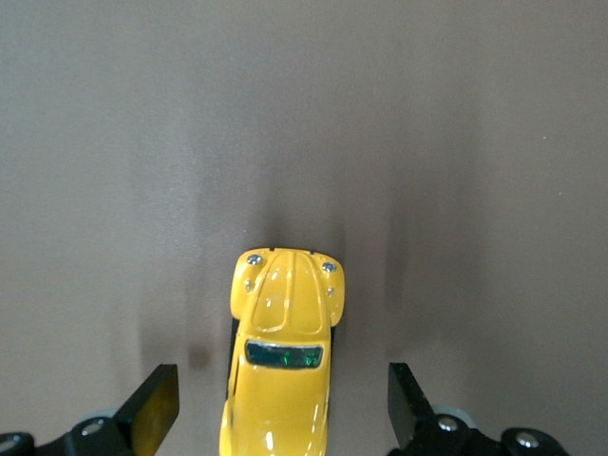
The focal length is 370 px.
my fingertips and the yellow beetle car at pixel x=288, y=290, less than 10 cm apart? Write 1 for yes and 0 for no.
1
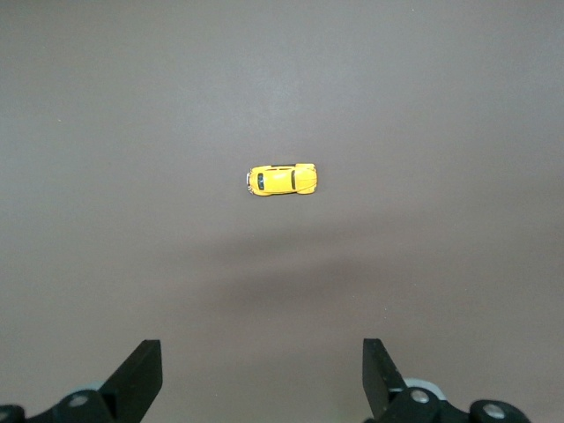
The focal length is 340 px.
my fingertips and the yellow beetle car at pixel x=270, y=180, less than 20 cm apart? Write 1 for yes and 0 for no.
0
